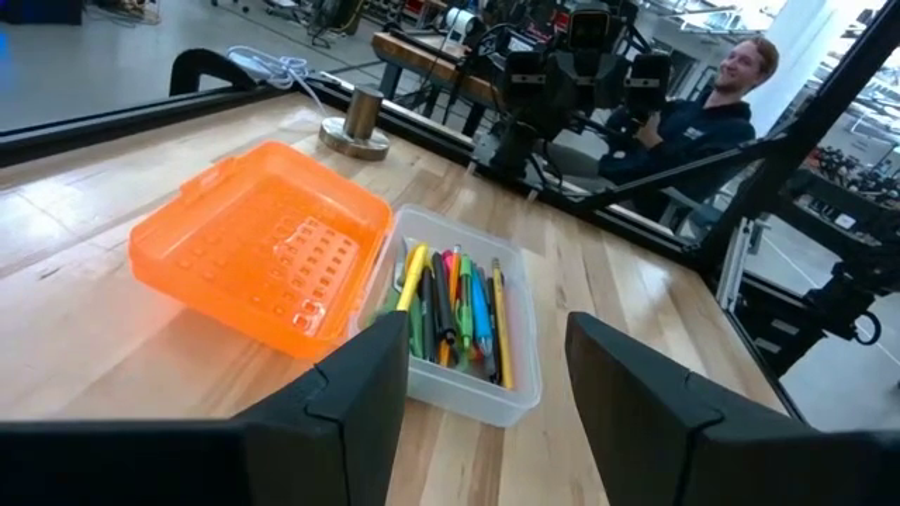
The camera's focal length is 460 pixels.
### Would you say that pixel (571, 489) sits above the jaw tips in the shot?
No.

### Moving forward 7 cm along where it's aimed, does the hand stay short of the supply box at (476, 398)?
Yes.

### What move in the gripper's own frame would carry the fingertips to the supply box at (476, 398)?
0.4 cm right, 12.5 cm down, 14.2 cm forward.

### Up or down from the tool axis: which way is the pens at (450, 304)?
Down.

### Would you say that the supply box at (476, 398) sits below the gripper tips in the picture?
Yes.

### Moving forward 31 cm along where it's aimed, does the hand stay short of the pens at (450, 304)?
No.

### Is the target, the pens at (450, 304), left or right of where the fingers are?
Left.

